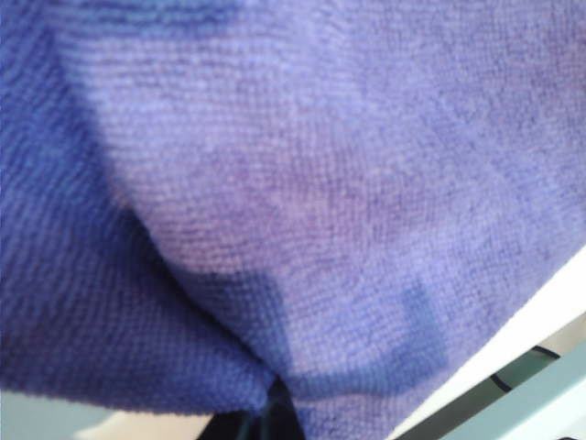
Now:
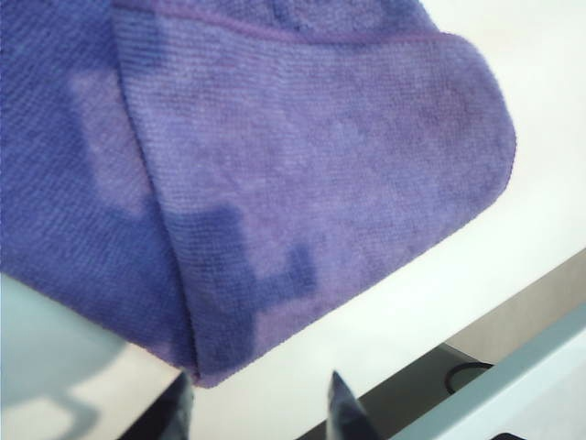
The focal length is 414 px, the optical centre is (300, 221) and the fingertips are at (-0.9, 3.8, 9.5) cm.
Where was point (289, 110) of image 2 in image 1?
[363, 82]
